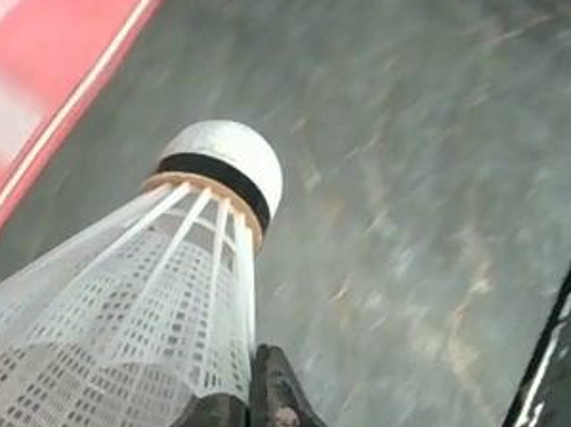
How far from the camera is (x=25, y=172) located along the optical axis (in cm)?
33.2

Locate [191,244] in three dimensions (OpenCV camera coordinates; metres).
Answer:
(-0.017, 0.006, 0.151)

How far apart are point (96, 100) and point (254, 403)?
11.54 inches

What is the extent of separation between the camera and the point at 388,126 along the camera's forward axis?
1.413ft

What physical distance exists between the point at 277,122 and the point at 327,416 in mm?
145

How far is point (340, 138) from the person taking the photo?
421 millimetres

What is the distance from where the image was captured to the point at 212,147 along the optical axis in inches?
6.33

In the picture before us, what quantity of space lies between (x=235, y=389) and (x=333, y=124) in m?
0.31

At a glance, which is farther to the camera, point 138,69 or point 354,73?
point 354,73

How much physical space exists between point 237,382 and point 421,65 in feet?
1.13

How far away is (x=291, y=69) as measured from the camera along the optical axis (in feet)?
1.37

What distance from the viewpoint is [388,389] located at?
40.7 cm

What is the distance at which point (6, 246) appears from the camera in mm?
358

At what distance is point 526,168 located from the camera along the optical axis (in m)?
0.46

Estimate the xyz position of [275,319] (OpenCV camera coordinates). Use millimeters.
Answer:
(-5, 51, 393)

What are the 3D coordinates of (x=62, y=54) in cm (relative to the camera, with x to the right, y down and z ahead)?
(-9.1, -6.4, 33.7)

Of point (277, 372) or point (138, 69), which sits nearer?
point (277, 372)

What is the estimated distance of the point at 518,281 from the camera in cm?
44.2

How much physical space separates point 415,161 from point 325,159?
5.0cm

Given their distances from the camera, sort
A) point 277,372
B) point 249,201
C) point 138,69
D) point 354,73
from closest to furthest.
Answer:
point 277,372 < point 249,201 < point 138,69 < point 354,73

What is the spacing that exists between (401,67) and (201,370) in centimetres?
33.5

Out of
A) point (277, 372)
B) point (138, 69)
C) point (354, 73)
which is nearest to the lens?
point (277, 372)
